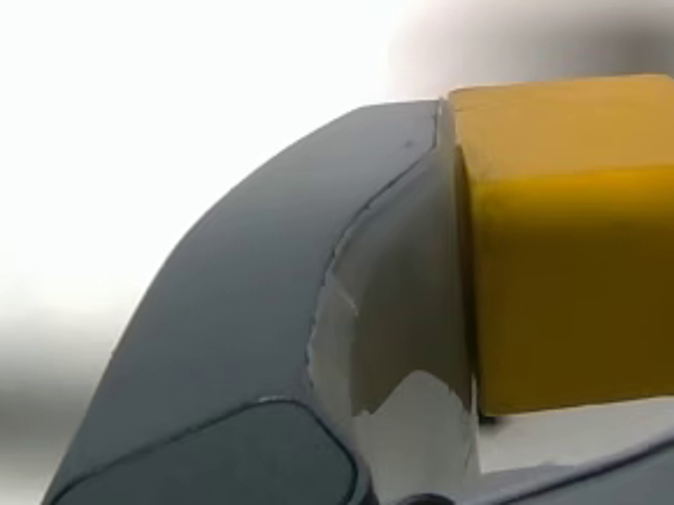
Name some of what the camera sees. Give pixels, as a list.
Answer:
- yellow cube [600, 289]

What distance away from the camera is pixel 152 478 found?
0.074 m

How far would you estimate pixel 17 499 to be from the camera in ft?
1.339

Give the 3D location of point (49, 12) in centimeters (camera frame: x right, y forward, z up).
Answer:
(-8.7, 28.8, 7.4)

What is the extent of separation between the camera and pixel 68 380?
368 millimetres

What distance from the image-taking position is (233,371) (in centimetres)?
8.1

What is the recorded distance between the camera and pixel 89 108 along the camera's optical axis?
0.997ft

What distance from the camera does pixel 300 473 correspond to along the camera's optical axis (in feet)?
0.234

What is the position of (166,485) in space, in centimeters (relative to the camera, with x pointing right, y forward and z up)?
(-1.3, 7.3, -1.8)

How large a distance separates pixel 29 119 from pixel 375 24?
0.119 meters

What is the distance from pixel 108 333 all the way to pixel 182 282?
0.272 meters

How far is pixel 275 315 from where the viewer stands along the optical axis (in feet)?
0.278

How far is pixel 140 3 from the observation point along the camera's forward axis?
282 mm
